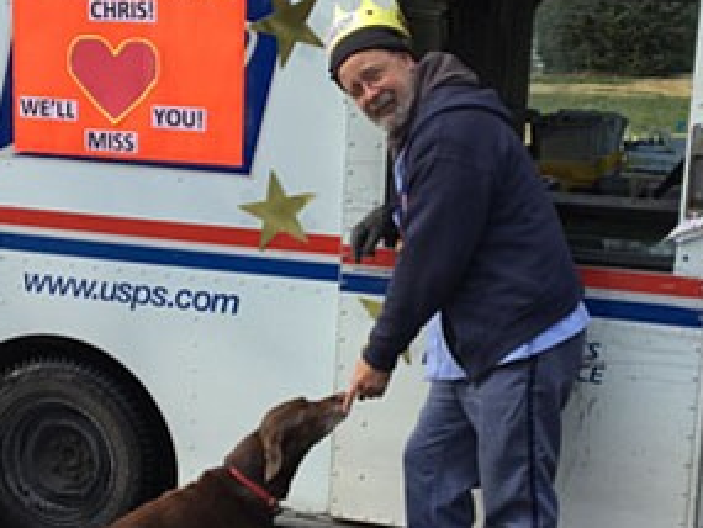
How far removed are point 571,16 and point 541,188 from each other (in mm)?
1038

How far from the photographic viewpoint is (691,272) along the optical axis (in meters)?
3.91

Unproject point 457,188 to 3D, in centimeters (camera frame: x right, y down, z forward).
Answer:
(27, -19, 352)

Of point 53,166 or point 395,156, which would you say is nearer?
point 395,156

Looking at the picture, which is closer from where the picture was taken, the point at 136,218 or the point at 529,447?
the point at 529,447

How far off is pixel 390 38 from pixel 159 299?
4.22 feet

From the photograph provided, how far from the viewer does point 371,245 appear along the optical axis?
13.5ft

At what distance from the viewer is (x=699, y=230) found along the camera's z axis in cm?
387

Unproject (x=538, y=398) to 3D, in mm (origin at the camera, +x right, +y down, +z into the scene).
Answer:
(499, 357, 3701)

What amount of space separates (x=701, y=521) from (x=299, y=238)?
1.46m

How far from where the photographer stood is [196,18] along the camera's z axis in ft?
14.2

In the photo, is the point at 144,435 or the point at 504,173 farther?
the point at 144,435

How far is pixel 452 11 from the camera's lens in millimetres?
4651

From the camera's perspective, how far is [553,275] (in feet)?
12.1

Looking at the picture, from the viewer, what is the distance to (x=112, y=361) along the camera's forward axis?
468 cm

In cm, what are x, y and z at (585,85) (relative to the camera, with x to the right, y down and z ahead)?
(76, -58, 454)

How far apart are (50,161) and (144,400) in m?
0.85

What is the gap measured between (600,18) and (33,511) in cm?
255

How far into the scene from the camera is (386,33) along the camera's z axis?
3682mm

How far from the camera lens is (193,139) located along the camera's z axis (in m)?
4.37

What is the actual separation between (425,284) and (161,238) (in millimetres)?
1184
